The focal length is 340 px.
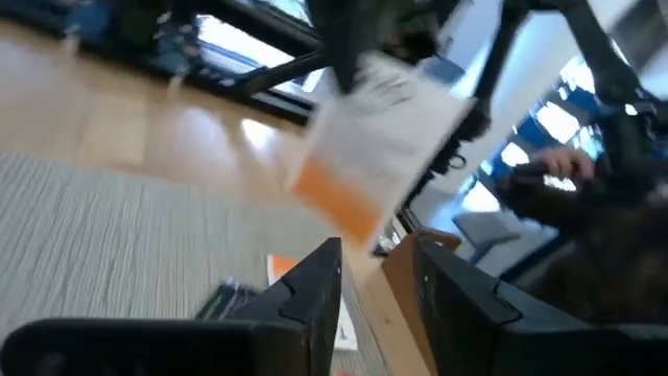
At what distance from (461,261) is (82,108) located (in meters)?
0.344

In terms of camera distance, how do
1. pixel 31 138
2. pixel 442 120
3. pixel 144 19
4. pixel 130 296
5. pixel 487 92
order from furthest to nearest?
pixel 487 92 → pixel 144 19 → pixel 31 138 → pixel 130 296 → pixel 442 120

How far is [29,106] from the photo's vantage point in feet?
0.865

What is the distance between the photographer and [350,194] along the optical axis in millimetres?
183

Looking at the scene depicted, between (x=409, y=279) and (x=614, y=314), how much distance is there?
1.776 ft

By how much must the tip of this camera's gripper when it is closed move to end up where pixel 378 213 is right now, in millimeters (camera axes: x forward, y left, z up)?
(67, -11, 7)

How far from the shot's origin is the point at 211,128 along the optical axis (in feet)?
1.271

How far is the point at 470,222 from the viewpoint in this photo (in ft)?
2.622

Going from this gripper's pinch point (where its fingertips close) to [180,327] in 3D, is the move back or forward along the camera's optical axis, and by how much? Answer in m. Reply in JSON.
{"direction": "back", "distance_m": 0.075}

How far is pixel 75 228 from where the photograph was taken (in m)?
0.211

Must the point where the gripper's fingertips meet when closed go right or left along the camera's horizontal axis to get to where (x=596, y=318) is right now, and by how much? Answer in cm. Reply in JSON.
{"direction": "right", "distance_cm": 48.8}

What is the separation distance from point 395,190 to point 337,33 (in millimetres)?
93

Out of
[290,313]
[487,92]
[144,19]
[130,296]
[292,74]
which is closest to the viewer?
[290,313]

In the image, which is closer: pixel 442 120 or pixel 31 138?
pixel 442 120

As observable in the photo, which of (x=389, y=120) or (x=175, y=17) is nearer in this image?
(x=389, y=120)

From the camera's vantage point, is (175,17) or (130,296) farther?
(175,17)

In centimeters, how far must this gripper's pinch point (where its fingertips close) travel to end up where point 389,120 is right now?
8.7

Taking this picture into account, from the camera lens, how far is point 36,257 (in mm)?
186

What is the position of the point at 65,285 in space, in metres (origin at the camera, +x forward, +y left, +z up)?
(0.184, 0.150, -0.052)

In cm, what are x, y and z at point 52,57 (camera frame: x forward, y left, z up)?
(32.2, 27.4, 12.8)

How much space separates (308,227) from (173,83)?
0.803 feet

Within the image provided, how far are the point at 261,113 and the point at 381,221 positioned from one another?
366mm

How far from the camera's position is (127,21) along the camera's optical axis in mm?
370

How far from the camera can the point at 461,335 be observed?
0.071 meters

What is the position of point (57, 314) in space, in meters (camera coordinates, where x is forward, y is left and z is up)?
(0.172, 0.144, -0.063)

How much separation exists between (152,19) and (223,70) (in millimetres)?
104

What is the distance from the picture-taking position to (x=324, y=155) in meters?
0.188
